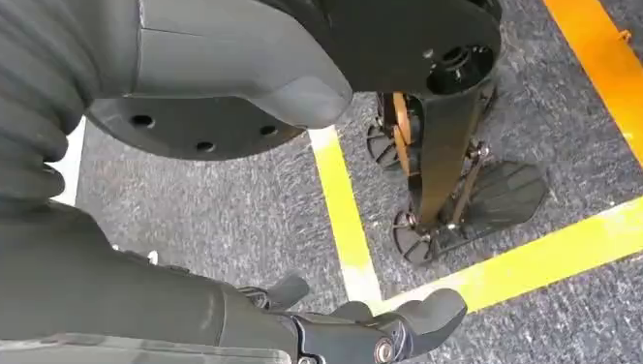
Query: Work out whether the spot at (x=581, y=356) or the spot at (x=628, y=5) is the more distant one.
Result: The spot at (x=628, y=5)
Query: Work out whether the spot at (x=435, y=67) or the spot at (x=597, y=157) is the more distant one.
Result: The spot at (x=597, y=157)
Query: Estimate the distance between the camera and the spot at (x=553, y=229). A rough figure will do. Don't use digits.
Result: Fifty-six centimetres
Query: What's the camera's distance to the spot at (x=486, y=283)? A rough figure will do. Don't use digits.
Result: Fifty-nine centimetres
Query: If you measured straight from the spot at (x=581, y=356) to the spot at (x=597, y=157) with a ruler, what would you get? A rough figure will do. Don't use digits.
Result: Twenty-seven centimetres
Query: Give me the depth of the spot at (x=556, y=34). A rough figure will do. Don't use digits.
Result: Sixty-four centimetres
